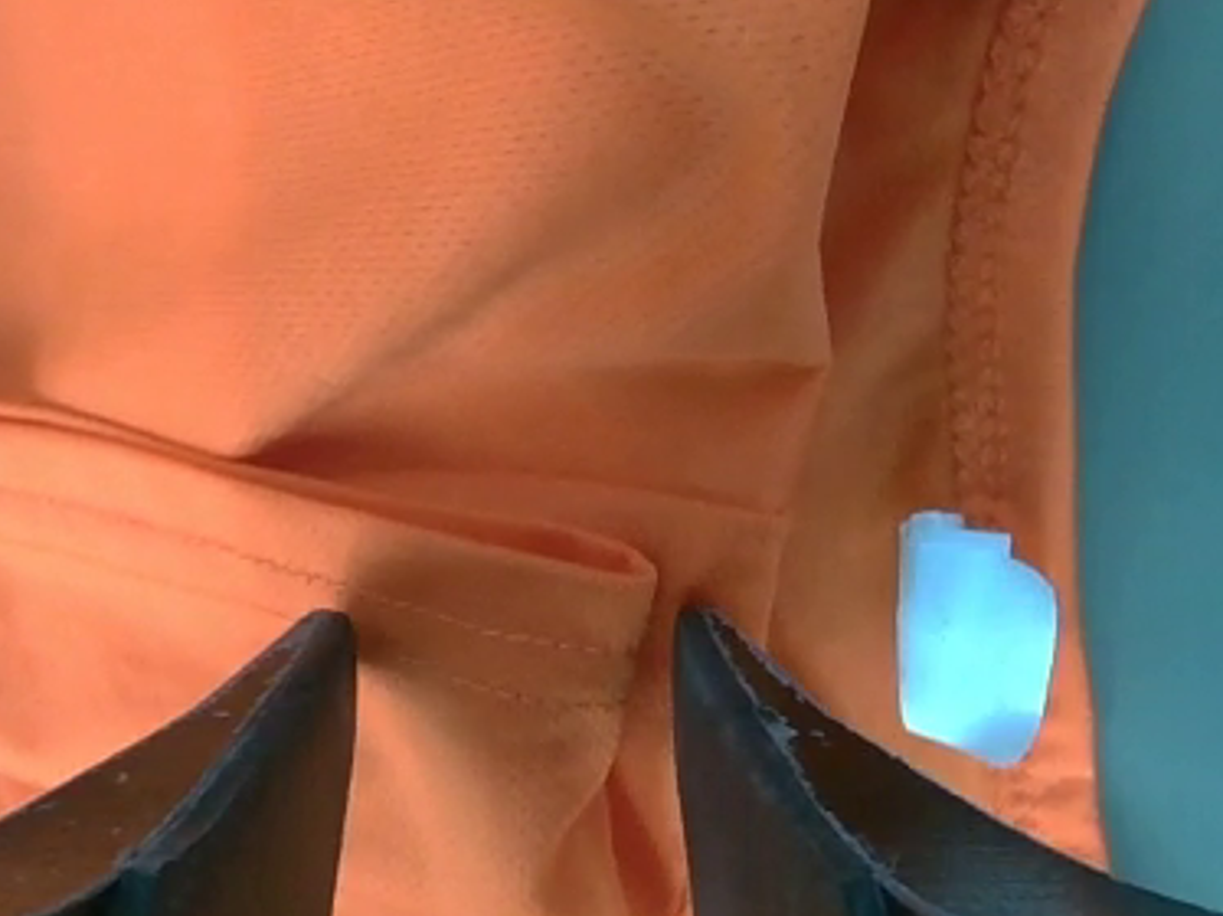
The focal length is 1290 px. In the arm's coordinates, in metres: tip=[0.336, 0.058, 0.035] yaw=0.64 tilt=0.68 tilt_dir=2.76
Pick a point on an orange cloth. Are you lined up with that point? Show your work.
Orange cloth: at (138, 211)
Where the gripper would land if lowered vertically: (510, 639)
Error right in the picture ≈ -0.055 m
Error up in the picture ≈ 0.045 m
Picture right, in the arm's axes = (cos(yaw), sin(yaw)) = (cos(0.64), sin(0.64)) = (0.802, 0.597)
Picture up, in the arm's axes = (-sin(yaw), cos(yaw)) = (-0.597, 0.802)
Move = error right · picture right + error up · picture up = -0.055 · (0.802, 0.597) + 0.045 · (-0.597, 0.802) = (-0.071, 0.003) m
New position = tip + move = (0.336, 0.058) + (-0.071, 0.003) = (0.265, 0.061) m
Length of the move = √((-0.071)² + 0.003²) = 0.071 m
Lined up (within 0.02 m)? 0.071 ≥ 0.02, so no
